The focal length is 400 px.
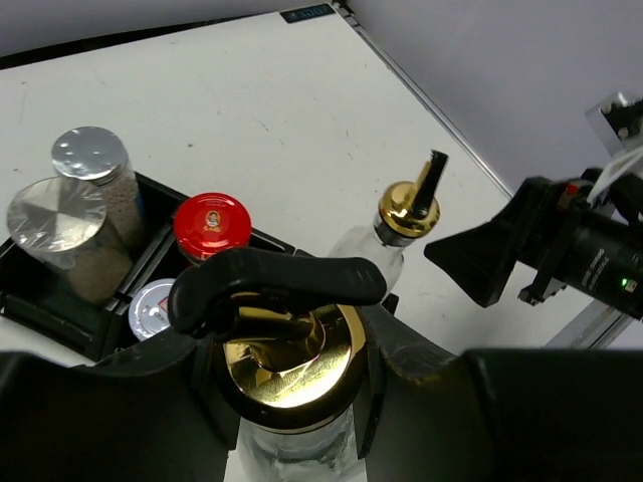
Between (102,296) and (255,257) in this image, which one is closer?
(255,257)

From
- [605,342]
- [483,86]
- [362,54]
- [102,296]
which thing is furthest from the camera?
[362,54]

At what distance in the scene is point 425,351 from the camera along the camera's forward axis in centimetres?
7.9

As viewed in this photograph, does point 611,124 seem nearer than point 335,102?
Yes

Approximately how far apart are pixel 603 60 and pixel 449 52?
23.7 cm

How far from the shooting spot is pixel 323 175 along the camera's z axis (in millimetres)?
564

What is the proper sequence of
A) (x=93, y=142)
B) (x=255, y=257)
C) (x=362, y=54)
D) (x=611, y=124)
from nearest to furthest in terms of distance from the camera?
(x=255, y=257)
(x=611, y=124)
(x=93, y=142)
(x=362, y=54)

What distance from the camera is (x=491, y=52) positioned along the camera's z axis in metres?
0.615

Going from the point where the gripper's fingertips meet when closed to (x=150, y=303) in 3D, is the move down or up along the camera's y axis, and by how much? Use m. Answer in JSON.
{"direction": "down", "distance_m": 0.034}

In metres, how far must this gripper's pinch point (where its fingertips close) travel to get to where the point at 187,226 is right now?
0.215

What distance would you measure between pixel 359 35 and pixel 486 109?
0.910ft

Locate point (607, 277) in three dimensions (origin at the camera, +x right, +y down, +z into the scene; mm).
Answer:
(196, 22, 260)

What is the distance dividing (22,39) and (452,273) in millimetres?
648

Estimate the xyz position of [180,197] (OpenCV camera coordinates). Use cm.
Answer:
(-14.0, -5.0, 41.3)

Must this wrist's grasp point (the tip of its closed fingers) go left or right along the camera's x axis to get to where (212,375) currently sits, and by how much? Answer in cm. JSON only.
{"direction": "left", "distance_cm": 1.8}

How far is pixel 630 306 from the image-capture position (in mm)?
255

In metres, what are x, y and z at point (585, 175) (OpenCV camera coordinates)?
(0.222, -0.057, 0.319)

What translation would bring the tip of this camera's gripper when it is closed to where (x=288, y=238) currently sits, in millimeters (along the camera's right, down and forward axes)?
(-27, -25, 358)

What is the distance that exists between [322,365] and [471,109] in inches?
27.84

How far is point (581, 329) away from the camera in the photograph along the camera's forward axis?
1.761ft

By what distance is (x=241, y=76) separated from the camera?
61.8 centimetres

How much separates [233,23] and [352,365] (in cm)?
71.9

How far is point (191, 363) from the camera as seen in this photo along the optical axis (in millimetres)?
78

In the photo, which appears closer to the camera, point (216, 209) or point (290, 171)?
point (216, 209)

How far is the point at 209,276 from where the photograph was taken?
7.6 cm

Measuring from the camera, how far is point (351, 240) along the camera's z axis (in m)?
0.286

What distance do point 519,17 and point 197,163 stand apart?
50.3 centimetres
